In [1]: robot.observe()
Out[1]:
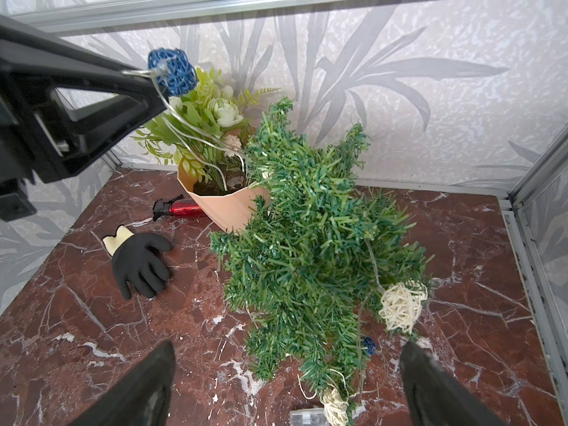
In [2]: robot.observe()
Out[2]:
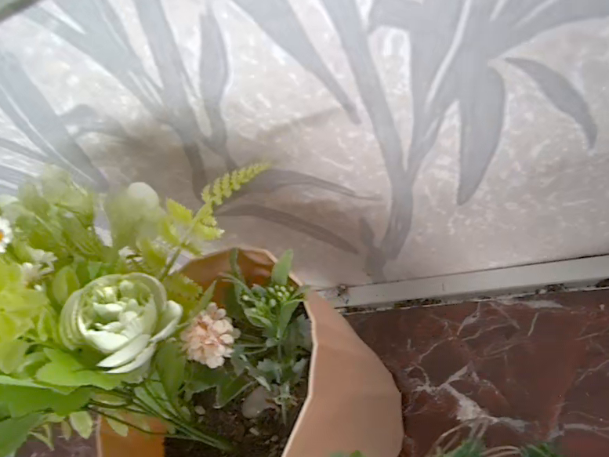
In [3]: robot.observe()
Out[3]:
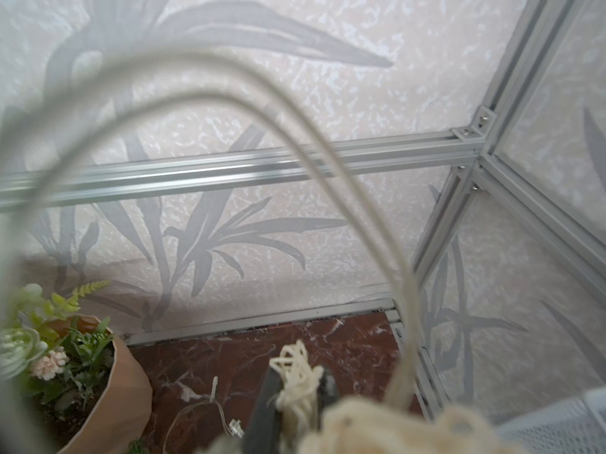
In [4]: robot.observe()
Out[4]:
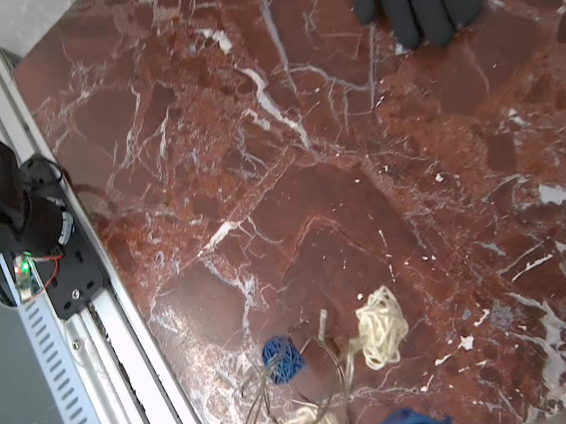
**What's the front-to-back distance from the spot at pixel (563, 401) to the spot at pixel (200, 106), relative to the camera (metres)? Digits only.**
0.134

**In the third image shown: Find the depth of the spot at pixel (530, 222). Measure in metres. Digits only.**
0.298

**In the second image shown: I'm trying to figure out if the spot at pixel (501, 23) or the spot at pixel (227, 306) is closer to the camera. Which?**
spot at pixel (501, 23)

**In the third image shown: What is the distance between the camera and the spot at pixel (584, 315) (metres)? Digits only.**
0.276

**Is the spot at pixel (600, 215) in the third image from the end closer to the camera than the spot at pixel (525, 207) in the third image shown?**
No

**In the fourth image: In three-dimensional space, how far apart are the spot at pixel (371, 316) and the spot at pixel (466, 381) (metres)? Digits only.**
0.079

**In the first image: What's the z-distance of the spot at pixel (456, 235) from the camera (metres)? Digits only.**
0.508

